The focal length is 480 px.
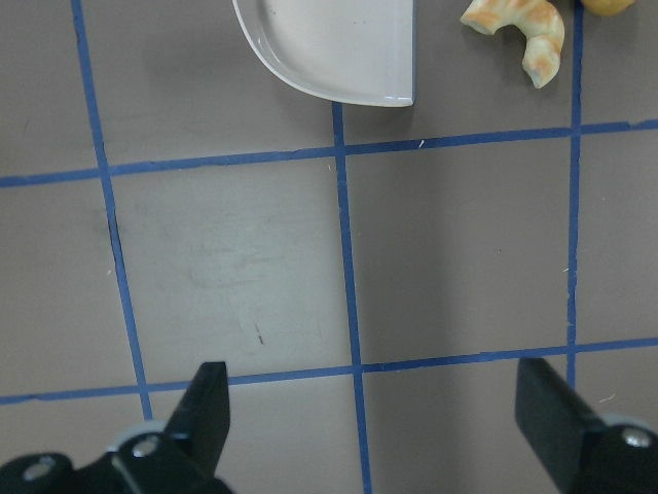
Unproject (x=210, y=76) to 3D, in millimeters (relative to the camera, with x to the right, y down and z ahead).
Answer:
(-121, -160, 456)

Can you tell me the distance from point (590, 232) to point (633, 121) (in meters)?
0.115

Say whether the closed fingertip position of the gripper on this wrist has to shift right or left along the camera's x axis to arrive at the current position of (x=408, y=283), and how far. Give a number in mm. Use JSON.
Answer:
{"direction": "right", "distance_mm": 63}

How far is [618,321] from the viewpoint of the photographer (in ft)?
1.697

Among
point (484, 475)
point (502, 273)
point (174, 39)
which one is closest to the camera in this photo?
point (174, 39)

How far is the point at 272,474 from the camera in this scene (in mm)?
549

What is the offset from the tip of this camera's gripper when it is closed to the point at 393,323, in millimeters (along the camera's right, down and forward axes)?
(48, 44, 353)

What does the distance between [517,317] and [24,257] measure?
51.7 cm

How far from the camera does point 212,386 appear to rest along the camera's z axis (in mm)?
126

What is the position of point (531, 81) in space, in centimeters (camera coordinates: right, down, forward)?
(18.7, -15.9, 46.5)

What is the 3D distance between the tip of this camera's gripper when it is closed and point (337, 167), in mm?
338

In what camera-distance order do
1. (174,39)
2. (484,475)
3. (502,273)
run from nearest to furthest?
(174,39)
(502,273)
(484,475)

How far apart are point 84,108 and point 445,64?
348mm

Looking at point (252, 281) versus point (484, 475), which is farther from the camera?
point (484, 475)

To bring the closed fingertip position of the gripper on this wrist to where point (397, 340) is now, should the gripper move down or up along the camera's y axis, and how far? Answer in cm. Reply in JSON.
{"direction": "down", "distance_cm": 6.3}

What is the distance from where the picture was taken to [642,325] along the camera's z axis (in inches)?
20.44

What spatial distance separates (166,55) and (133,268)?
212 mm

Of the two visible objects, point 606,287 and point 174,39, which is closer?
point 174,39

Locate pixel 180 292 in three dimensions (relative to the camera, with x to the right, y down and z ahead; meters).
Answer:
(-0.163, 0.049, 0.500)

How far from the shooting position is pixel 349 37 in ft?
1.467

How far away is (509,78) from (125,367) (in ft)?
1.620

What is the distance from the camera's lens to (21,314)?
501mm

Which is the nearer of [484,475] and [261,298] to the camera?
[261,298]

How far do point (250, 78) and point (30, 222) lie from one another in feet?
0.866

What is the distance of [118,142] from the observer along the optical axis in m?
0.466

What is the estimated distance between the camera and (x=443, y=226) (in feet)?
1.612

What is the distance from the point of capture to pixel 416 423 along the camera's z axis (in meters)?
0.539
